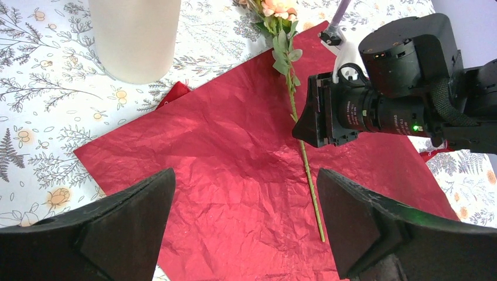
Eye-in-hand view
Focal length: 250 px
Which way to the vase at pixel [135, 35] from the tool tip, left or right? That's left.
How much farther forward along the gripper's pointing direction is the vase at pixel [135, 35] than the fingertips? I'd say 168 millimetres.
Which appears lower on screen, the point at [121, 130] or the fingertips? The fingertips are lower in the image.
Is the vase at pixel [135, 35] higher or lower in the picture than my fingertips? The vase at pixel [135, 35] is higher in the picture.
